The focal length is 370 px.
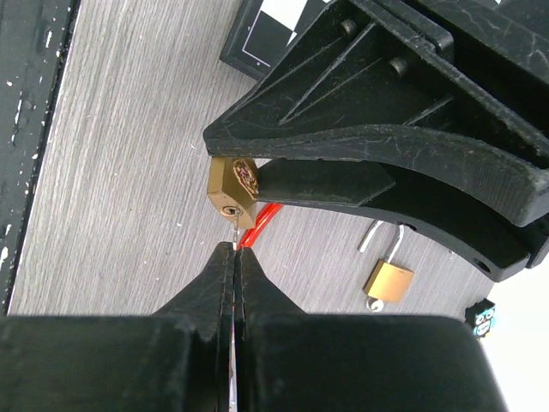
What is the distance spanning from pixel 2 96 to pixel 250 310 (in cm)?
28.5

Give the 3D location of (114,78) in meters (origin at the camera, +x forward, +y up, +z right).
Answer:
(0.289, 0.103, -0.130)

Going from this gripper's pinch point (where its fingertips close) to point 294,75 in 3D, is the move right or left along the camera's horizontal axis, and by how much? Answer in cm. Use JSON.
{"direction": "right", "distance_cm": 2.4}

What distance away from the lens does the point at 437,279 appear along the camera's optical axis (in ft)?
1.92

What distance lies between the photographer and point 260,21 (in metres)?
0.31

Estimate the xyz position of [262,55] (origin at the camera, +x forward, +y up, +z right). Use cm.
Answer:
(31.9, 12.9, -1.1)

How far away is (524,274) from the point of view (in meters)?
0.66

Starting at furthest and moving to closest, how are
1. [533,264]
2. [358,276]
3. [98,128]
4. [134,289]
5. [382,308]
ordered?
[382,308]
[358,276]
[134,289]
[98,128]
[533,264]

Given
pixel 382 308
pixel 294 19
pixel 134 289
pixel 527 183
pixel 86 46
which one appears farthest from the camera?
pixel 382 308

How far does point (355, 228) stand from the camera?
18.46 inches

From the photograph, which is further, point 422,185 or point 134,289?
point 134,289

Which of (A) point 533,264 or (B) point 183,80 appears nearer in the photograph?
(A) point 533,264

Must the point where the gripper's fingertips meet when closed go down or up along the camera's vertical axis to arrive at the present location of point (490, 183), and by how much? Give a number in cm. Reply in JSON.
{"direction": "up", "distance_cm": 2.3}

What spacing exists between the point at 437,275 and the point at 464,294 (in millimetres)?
96

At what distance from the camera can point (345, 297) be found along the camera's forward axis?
19.88 inches

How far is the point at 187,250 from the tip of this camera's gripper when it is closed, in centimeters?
23.7

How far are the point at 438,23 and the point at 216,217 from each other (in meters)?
0.28

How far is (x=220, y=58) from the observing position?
1.061 ft

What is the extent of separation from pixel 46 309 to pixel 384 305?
0.43 m

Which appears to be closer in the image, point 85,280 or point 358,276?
point 85,280

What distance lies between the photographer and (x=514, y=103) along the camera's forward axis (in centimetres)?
11.4

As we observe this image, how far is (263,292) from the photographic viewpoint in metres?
0.09

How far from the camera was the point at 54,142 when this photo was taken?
0.28 meters

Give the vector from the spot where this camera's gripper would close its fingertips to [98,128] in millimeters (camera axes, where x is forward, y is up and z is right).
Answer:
(147, 82, -130)

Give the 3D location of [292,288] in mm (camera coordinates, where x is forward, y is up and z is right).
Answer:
(455, -101, 20)

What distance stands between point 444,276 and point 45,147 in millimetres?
564

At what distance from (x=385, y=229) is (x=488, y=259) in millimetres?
356
